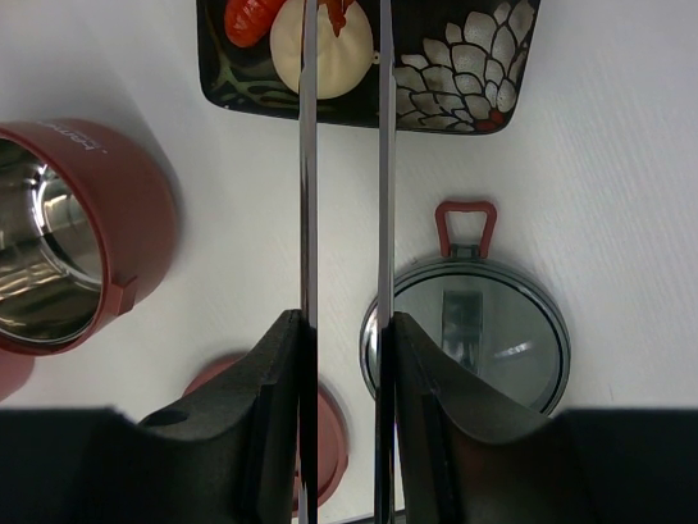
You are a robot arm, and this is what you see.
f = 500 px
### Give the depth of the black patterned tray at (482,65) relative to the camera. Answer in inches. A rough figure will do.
Close to 11 inches.

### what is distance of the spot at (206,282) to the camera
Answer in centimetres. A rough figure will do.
Close to 38 centimetres.

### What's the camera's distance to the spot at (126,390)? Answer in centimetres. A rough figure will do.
I'd estimate 44 centimetres.

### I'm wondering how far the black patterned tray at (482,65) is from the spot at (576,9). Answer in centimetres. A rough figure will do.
~6 centimetres

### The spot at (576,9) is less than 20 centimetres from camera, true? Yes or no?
no

